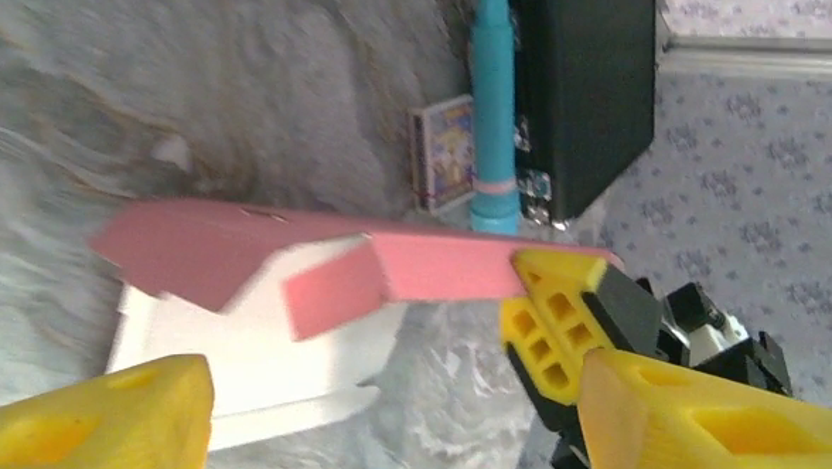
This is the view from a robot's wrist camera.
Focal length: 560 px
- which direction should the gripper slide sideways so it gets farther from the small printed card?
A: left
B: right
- A
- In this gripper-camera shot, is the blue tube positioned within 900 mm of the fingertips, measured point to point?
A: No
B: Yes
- B
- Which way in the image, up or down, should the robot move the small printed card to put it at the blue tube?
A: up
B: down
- B
